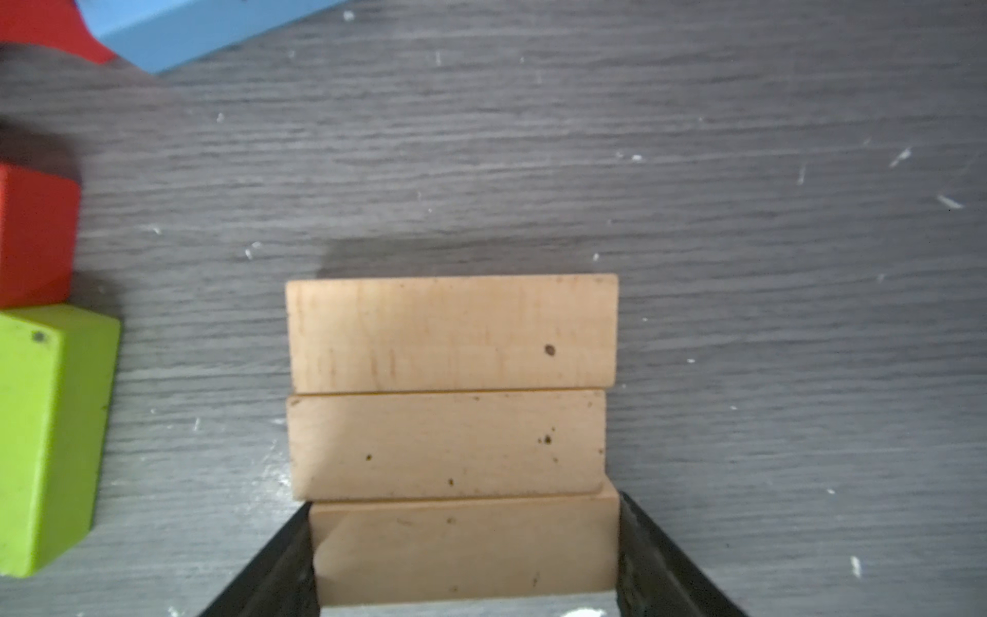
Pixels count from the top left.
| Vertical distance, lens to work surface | 90 millimetres. |
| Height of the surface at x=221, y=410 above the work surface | 0 millimetres. |
